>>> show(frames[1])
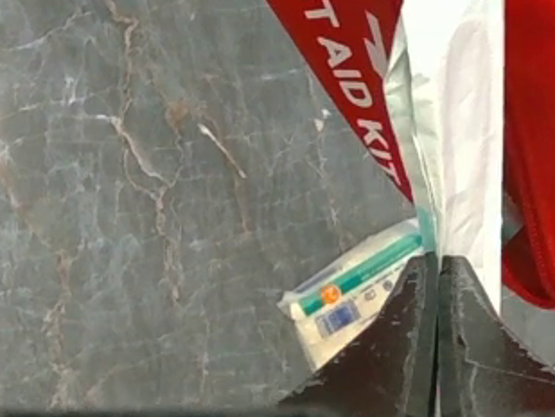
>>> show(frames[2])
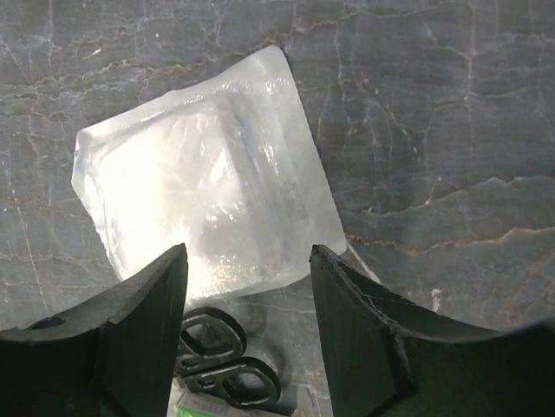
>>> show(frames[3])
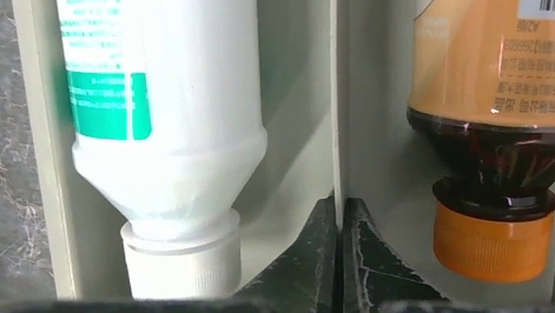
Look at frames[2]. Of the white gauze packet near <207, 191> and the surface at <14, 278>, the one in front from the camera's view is the white gauze packet near <207, 191>.
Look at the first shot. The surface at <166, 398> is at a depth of 38.6 cm.
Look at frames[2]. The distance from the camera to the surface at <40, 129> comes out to 17.2 cm.
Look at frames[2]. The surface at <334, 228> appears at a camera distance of 16.2 cm.
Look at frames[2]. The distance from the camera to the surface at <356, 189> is 15.7 cm.
